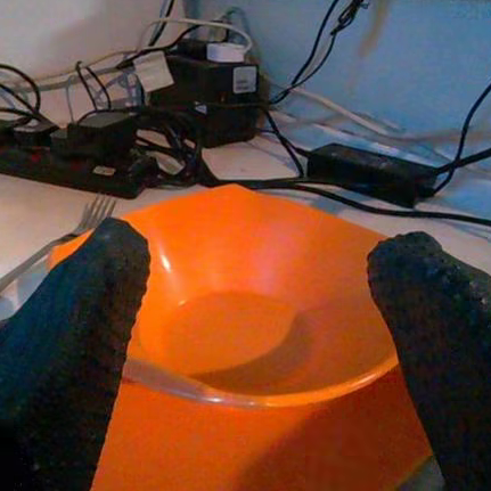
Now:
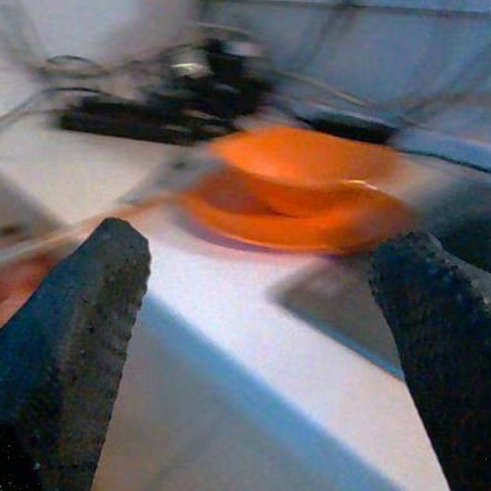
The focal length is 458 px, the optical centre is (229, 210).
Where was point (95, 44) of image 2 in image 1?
[30, 50]
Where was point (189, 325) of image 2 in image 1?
out of view
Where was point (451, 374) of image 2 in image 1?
on the gripper
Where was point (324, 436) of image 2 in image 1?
out of view
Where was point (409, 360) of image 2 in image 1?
on the gripper
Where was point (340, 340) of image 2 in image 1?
out of view
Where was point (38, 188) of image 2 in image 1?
out of view
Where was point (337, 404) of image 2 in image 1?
out of view
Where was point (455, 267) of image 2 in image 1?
on the gripper
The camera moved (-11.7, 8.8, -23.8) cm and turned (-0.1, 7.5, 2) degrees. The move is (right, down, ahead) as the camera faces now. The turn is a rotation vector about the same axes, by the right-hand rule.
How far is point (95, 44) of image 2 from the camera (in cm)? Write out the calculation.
Same point in image 1: (30, 50)
Lens distortion: small
Without the rotation = (30, 50) rotated by (0.1, -7.5, -2) degrees = (-52, 46)
Shift in x = -52 - 95 = -147 px
Pixels from centre = -52 - 229 = -281 px
Depth = (focal length · move right - pixels from centre · move ahead) / shift = (458 · (-11.7) - (-281) · (-23.8)) / (-147) = (-5358.6 - 6687.8) / (-147) = -12046.4 / (-147) = 81.9 cm
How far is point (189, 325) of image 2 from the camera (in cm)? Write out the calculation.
Same point in image 1: out of view, so can't triangulate
Depth ≈ 33.2 cm
